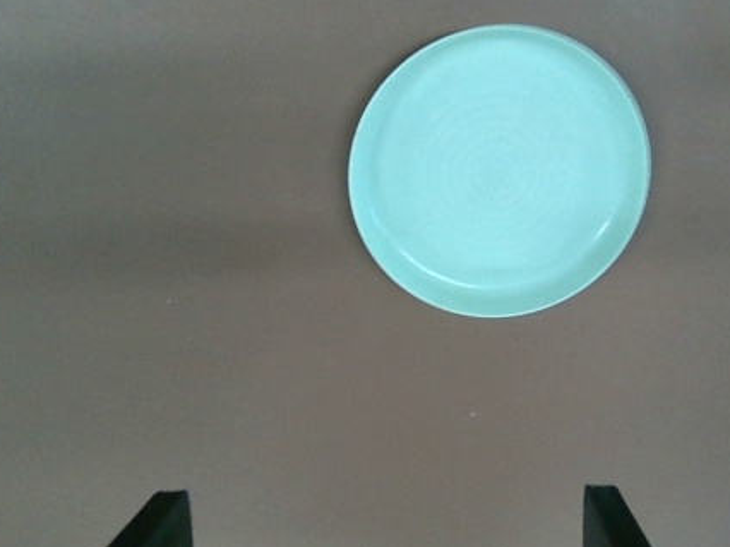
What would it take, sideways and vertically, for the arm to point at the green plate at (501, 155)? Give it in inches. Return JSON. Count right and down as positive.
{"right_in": 2.1, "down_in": -3.9}
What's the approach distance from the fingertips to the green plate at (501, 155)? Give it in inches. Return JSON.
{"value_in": 10.3}
